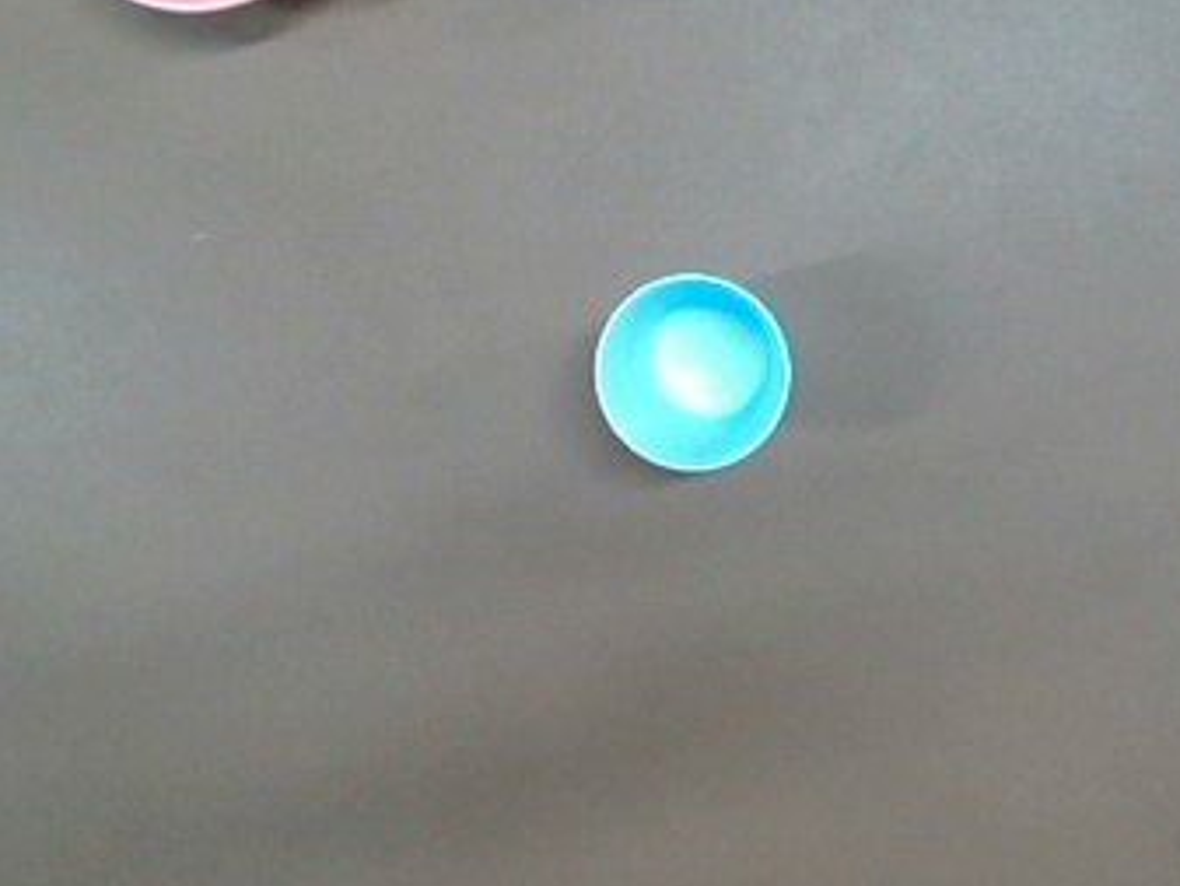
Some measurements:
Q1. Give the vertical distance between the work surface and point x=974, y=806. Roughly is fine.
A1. It's 0 centimetres up.

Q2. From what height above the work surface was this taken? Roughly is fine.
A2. It's 61 centimetres up.

